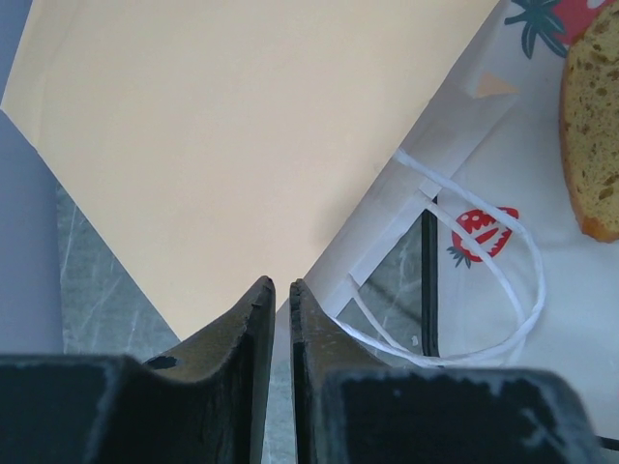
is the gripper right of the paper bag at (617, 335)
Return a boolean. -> false
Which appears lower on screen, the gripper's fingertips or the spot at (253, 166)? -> the gripper's fingertips
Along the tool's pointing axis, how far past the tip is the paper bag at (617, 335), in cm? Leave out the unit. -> 1.6
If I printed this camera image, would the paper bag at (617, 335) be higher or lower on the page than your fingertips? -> lower
